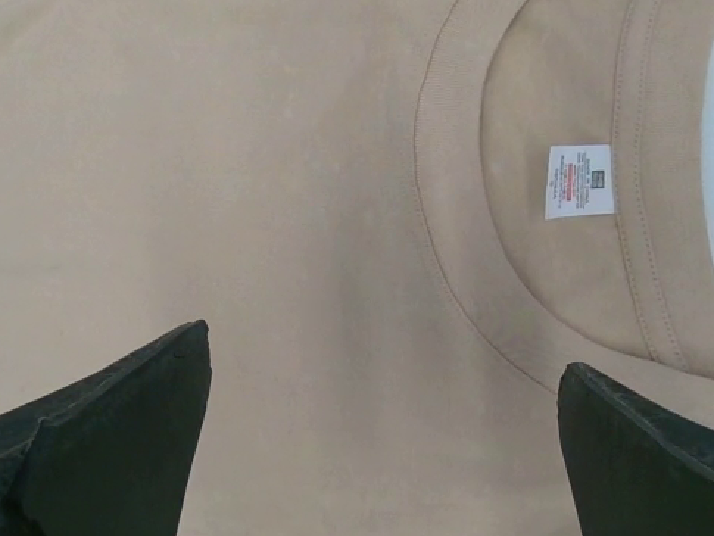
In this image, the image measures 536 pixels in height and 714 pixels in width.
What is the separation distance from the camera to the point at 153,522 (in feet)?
0.39

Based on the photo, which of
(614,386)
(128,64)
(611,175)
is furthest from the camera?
(128,64)

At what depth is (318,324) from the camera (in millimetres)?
253

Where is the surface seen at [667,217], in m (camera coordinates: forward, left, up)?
(0.220, -0.110, 0.018)

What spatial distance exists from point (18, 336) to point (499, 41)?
241 millimetres

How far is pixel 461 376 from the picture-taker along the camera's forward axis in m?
0.24

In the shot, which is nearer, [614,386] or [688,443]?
[688,443]

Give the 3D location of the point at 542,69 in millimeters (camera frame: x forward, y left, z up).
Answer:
(235, -69, 73)

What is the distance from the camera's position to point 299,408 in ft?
0.83

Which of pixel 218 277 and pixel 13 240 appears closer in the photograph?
pixel 218 277

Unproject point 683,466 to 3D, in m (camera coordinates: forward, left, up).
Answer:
(0.083, -0.044, -0.027)

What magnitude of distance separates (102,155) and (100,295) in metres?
0.06

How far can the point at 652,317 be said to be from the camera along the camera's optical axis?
0.22 meters

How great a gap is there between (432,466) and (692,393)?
97 millimetres

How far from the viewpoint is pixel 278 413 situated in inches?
10.04

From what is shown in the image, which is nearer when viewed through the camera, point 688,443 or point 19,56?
point 688,443

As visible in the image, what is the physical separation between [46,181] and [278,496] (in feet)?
0.57

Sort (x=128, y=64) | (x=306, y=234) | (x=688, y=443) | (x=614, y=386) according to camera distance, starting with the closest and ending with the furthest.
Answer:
1. (x=688, y=443)
2. (x=614, y=386)
3. (x=306, y=234)
4. (x=128, y=64)

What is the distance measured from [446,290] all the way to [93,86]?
17.9 centimetres

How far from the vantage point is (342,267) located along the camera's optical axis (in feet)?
0.83

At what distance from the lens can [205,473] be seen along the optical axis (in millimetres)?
262

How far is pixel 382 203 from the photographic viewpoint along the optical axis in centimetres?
24.9

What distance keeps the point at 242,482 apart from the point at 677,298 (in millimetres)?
182
